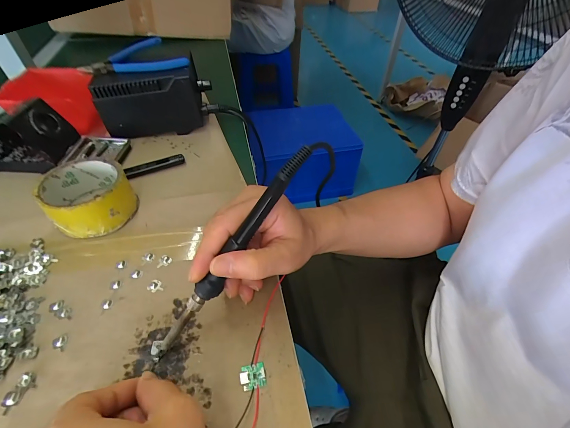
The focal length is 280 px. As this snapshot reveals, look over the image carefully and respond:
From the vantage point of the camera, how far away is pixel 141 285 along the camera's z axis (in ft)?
0.910

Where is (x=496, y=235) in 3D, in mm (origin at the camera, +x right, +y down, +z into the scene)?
(198, 20, 267)

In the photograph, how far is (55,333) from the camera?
243 mm

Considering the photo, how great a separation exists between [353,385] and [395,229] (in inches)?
8.05

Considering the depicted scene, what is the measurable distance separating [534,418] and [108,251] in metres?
0.421

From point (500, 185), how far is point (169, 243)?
0.331 metres

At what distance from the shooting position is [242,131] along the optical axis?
0.525 m

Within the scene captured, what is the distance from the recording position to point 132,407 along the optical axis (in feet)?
0.647

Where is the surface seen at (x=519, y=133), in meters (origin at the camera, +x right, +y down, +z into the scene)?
(0.201, -0.069, 0.244)

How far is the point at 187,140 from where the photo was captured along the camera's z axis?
44.3 centimetres

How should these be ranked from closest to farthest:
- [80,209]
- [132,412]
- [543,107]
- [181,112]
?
[132,412]
[543,107]
[80,209]
[181,112]

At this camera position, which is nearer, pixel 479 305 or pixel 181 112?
pixel 479 305

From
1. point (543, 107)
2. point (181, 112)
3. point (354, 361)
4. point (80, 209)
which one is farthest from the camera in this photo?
point (181, 112)

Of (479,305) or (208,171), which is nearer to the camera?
(479,305)

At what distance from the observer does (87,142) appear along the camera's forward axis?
1.364 ft

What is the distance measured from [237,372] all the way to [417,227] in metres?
0.253

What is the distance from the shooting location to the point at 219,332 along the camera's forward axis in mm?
251

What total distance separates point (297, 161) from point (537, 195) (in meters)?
0.190

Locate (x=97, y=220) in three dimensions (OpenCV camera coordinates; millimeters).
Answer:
(-198, 6, 301)

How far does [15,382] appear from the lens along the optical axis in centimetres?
21.7

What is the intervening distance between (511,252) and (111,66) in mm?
538

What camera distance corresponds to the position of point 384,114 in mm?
2069

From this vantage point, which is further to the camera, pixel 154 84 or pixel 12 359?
pixel 154 84
